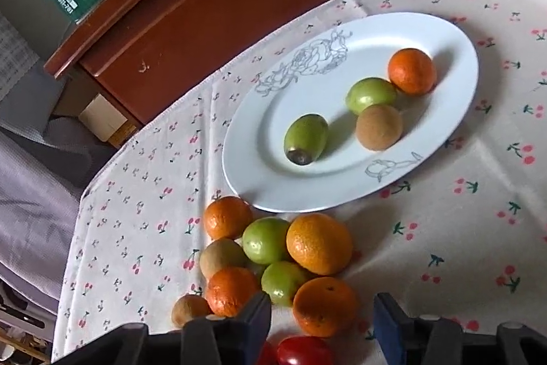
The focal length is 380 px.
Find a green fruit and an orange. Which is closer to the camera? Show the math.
Green fruit: pixel (263, 238), depth ≈ 20.9 cm
Orange: pixel (319, 242), depth ≈ 18.5 cm
Depths: 18.5 < 20.9
Closer: orange
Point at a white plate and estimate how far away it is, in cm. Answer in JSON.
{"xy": [314, 79], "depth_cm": 30.9}
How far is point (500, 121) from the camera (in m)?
0.20
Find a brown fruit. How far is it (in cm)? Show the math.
Pixel: (379, 125)
Opposite edges: (355, 127), (402, 127)
Apparent size = 402 - 355 = 47 px
Physical size ≈ 2.8 cm
Distance = focal length * physical size / apparent size = 380 * 2.8 / 47 = 22.6 cm
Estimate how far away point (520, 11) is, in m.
0.24
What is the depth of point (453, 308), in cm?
15.7
